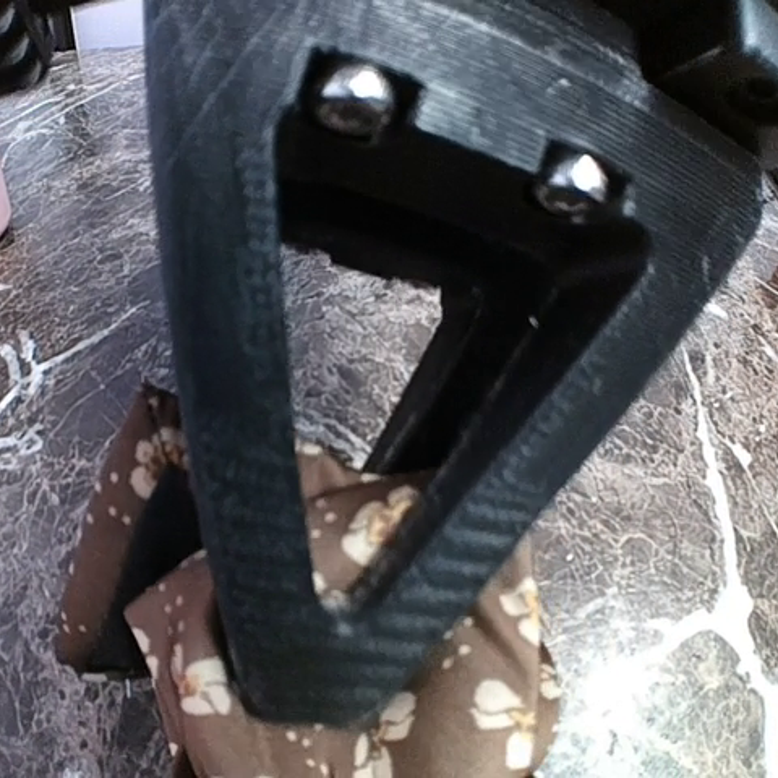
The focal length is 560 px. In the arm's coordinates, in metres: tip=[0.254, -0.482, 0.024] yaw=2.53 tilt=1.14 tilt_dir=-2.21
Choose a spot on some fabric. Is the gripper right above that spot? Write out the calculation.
Fabric: pixel (475, 713)
Going straight down, the gripper lands at: (375, 686)
Error right in the image ≈ 0.009 m
Error up in the image ≈ -0.012 m
Image right, in the arm's axes = (cos(yaw), sin(yaw)) = (cos(2.53), sin(2.53)) = (-0.819, 0.574)
Image up, in the arm's axes = (-sin(yaw), cos(yaw)) = (-0.574, -0.819)
Move = error right × image right + error up × image up = 0.009 × (-0.819, 0.574) + (-0.012) × (-0.574, -0.819) = (0.000, 0.015) m
Target = tip + move = (0.254, -0.482) + (0.000, 0.015) = (0.254, -0.467) m
Length of the move = √(0.000² + 0.015²) = 0.015 m
Lined up (within 0.02 m)? 0.015 < 0.02, so yes
